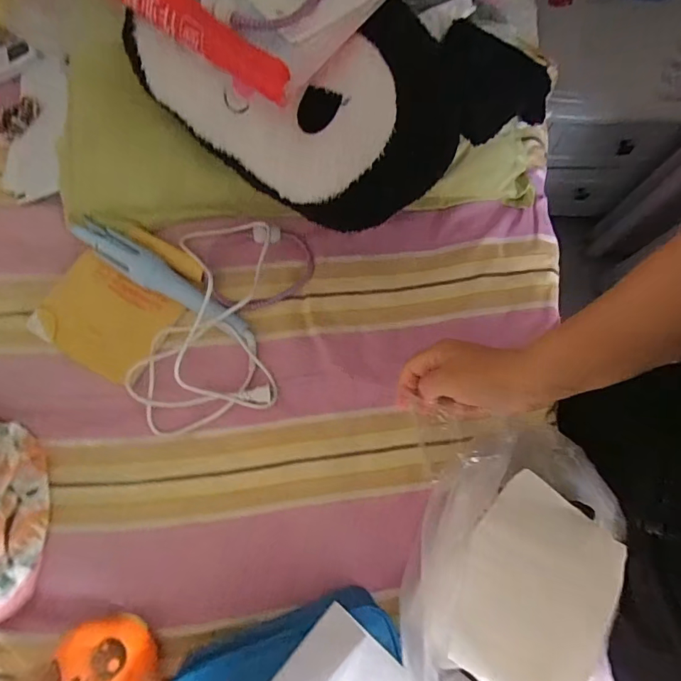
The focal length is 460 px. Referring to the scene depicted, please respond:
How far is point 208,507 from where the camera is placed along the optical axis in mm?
634

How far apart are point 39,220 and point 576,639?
943 millimetres

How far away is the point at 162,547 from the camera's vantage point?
623 millimetres

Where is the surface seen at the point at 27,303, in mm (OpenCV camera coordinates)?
(-482, -57, 702)

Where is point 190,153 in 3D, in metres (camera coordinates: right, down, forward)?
(-0.220, -0.273, 0.666)

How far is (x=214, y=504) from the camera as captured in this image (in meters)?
0.635

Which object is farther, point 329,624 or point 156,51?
point 156,51

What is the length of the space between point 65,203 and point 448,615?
0.792 meters

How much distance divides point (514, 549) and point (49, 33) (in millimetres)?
1011

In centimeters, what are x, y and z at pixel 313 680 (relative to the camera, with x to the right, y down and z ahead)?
(-2.7, 35.0, 46.9)

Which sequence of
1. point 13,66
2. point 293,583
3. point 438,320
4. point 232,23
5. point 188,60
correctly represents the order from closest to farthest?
point 232,23 < point 188,60 < point 293,583 < point 438,320 < point 13,66

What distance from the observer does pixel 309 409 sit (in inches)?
26.23

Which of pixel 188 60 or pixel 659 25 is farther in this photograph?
pixel 659 25

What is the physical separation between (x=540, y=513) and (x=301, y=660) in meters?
0.312

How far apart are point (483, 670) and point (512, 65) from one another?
0.784 metres

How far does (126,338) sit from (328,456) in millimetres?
354

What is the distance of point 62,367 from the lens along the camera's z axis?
0.672m

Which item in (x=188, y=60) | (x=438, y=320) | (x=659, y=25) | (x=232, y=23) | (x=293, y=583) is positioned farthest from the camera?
(x=659, y=25)

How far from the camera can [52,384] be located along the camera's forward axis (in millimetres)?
665

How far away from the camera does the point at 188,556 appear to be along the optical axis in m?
0.621

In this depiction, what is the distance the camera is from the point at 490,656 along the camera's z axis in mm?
514

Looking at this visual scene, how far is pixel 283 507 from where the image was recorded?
63.9 centimetres

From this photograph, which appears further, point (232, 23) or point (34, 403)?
point (34, 403)
